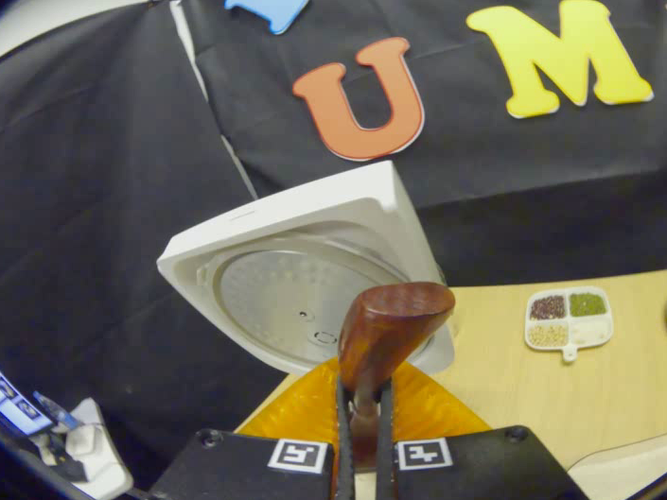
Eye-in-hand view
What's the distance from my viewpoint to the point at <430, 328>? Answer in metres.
0.081 metres
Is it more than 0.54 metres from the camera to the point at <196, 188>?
yes
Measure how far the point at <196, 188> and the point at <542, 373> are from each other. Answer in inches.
39.3 inches
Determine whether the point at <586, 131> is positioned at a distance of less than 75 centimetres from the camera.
yes
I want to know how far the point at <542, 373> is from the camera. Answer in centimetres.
34.0 centimetres
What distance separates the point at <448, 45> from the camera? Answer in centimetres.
46.6 centimetres
